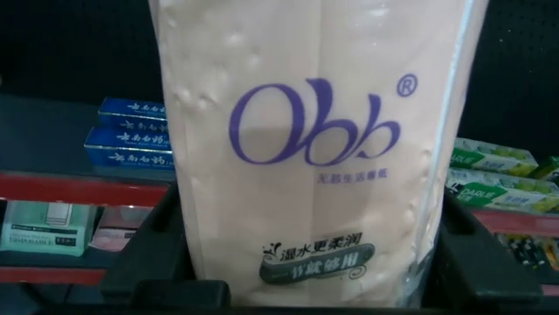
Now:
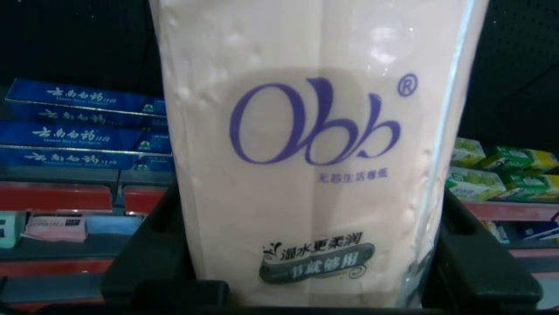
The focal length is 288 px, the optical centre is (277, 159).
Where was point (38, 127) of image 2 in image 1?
[121, 132]
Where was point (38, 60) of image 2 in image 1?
[119, 86]
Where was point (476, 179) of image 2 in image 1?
[529, 187]
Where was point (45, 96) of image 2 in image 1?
[126, 110]
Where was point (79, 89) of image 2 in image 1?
[151, 104]
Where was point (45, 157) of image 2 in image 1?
[124, 157]
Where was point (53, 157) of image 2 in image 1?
[130, 157]
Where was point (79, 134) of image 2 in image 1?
[151, 138]
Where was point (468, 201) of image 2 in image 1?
[524, 212]
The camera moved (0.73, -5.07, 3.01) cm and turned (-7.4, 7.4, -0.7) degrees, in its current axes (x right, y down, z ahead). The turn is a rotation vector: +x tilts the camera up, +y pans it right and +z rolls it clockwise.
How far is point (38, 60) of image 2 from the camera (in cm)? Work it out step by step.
In image 1: (119, 86)
Lens distortion: small
Without the rotation = (119, 86) rotated by (7.4, -7.4, 0.7) degrees = (59, 34)
Shift in y = 34 - 60 = -26 px
Pixels from centre = 34 - 159 = -125 px
Depth = (focal length × move down - pixels from centre × move ahead) / shift = (288 × (-5.07) - (-125) × 3.01) / (-26) = (-1460.16 - (-376.25)) / (-26) = -1083.91 / (-26) = 41.7 cm
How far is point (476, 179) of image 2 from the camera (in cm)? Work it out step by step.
In image 1: (529, 187)
Lens distortion: small
Without the rotation = (529, 187) rotated by (7.4, -7.4, 0.7) degrees = (469, 151)
Shift in y = 151 - 179 = -28 px
Pixels from centre = 151 - 159 = -8 px
Depth = (focal length × move down - pixels from centre × move ahead) / shift = (288 × (-5.07) - (-8) × 3.01) / (-28) = (-1460.16 - (-24.08)) / (-28) = -1436.08 / (-28) = 51.3 cm
